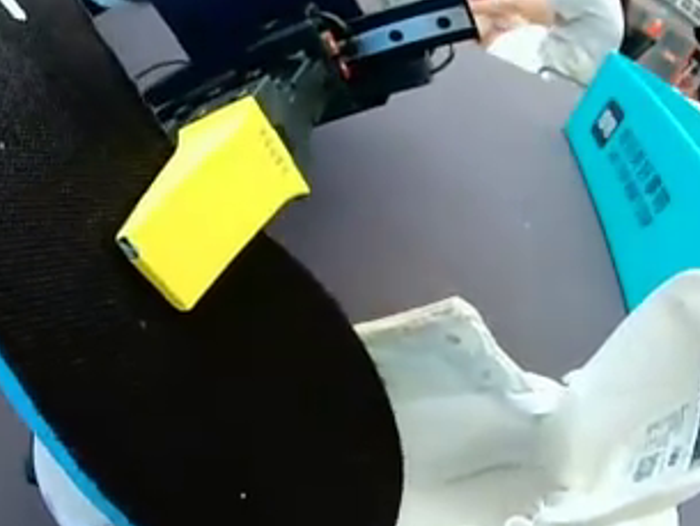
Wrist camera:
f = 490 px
which one closer to camera, the shoe at pixel (588, 449) or the point at (86, 377)?
(1) the shoe at pixel (588, 449)
(2) the point at (86, 377)
2
Which is farther from the spot the photo was taken from, the point at (322, 494) or the insole at pixel (40, 127)?
(1) the insole at pixel (40, 127)
(2) the point at (322, 494)
2
How far into the scene is the point at (159, 331), counting from the camera?
(1) 0.049m
(2) 0.082m
2
How much distance lies between the insole at pixel (40, 127) and the point at (44, 387), point to point?
(1) 0.023m
(2) 0.043m
2
What's the camera depth reading for the point at (600, 290)?
(1) 0.376m
(2) 0.243m
1
depth of the point at (338, 164)
(1) 0.176m
(2) 0.387m
2
